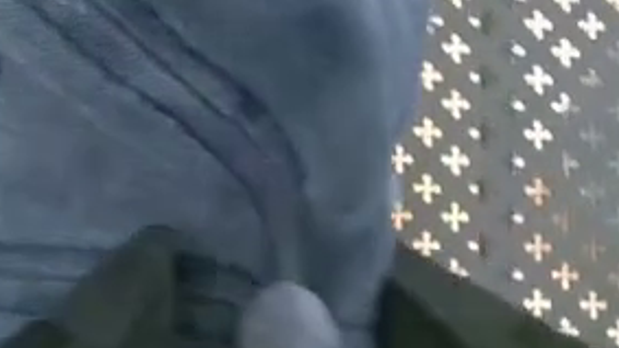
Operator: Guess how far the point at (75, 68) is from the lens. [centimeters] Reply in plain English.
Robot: 11.0 cm or so.
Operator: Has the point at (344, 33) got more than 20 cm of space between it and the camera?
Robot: no
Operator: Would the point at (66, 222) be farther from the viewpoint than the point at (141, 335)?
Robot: yes
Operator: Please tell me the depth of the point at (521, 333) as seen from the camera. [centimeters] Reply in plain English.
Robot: Its depth is about 7.6 cm.
